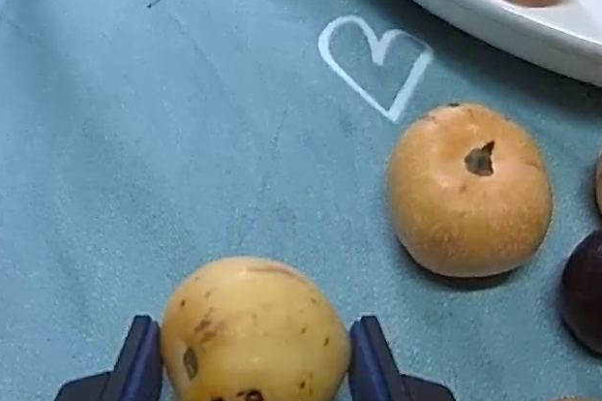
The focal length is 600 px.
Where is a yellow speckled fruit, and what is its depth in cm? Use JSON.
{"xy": [255, 353], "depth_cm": 10.3}
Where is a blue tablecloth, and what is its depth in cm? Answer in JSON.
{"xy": [21, 108], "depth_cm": 19.4}
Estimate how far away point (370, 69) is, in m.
0.20
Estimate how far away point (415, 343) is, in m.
0.14
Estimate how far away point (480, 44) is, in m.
0.20
